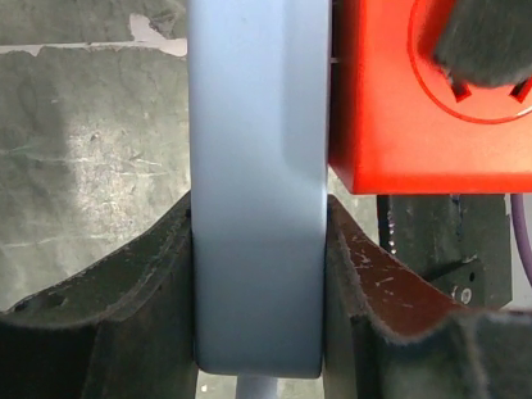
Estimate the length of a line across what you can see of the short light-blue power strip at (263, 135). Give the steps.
Physical span ≈ 2.6 cm
Edge pixels: (190, 135), (327, 135)
Apparent span = 327 - 190 = 137 px
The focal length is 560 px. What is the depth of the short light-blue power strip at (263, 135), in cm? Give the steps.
Depth = focal length × physical span / apparent span = 560 × 2.6 / 137 = 10.6 cm
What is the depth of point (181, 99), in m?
0.227
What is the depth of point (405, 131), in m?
0.097
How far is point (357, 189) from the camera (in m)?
0.101
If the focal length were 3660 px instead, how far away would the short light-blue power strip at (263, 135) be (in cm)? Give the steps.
Depth = focal length × physical span / apparent span = 3660 × 2.6 / 137 = 69.5 cm
